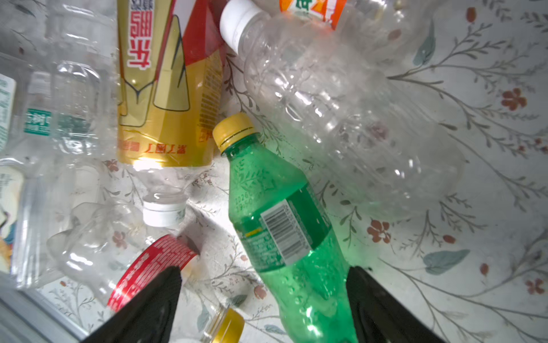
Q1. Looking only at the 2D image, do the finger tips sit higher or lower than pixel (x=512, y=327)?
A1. Higher.

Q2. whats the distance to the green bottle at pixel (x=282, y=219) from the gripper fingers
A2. 29 millimeters.

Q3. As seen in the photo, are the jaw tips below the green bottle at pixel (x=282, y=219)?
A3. Yes.

